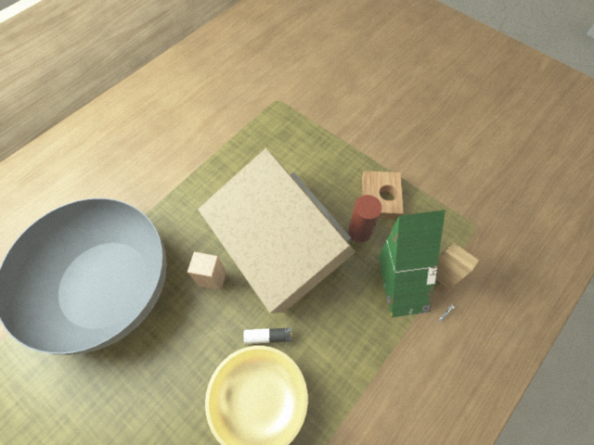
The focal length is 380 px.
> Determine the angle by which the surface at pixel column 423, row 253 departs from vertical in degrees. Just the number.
32
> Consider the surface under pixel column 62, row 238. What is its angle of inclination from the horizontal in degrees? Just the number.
50
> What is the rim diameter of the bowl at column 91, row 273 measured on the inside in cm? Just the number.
17
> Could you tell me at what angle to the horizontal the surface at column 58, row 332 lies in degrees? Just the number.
41
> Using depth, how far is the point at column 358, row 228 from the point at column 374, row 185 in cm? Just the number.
8
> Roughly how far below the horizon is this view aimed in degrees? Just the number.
64
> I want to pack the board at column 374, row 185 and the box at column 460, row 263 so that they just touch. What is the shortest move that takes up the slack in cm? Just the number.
7
